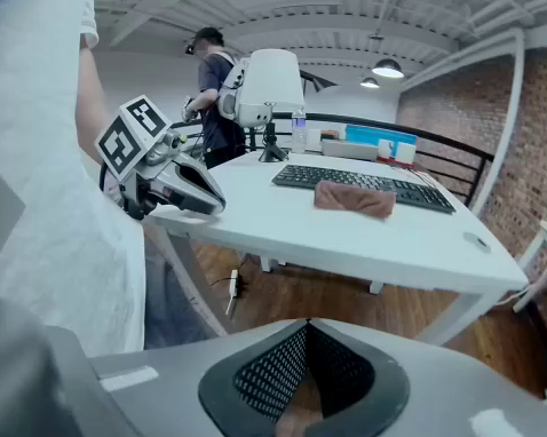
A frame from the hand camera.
**Question:** Can you tell how far the cloth at pixel 354,198 is from the camera in centimeters? Round it. Number only.
**Answer:** 29

**Question:** Can you tell how far pixel 261,270 is from the camera in centimeters? Round it. Number only.
**Answer:** 140

**Question:** Can you tell how far pixel 334,221 is from the camera in centimeters? Round it. Number only.
**Answer:** 27

**Question:** Can you tell how far pixel 401,206 is from the camera in centimeters? Round it. Number only.
**Answer:** 31

**Question:** Can you tell how far pixel 205,200 is from the camera in centimeters? Round it. Number only.
**Answer:** 25

**Question:** Can you tell how far pixel 251,96 is from the camera in centimeters? Round it. Number only.
**Answer:** 50

